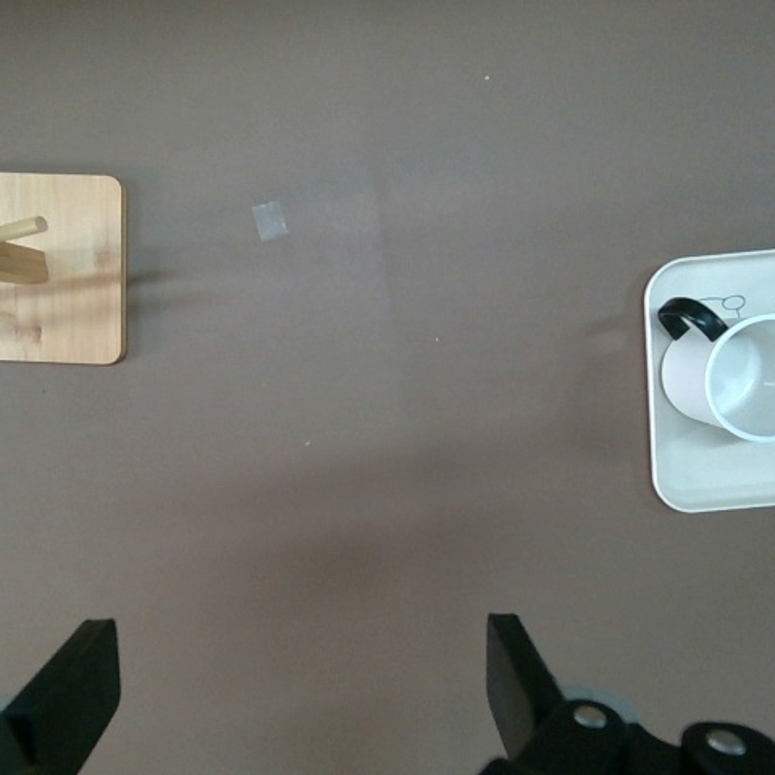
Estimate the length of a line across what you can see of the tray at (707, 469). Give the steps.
Real size ≈ 22.1 cm
Opposite edges: (749, 253), (759, 506)
Size in pixels = √((759 − 749)² + (506 − 253)²) = 253 px
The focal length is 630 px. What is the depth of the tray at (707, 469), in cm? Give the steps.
Distance = focal length × real size / size in pixels = 630 × 22.1 / 253 = 55.0 cm
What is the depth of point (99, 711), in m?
0.139
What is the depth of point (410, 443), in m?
0.553
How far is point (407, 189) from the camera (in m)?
0.532
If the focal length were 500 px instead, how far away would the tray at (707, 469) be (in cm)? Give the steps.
Distance = focal length × real size / size in pixels = 500 × 22.1 / 253 = 43.7 cm
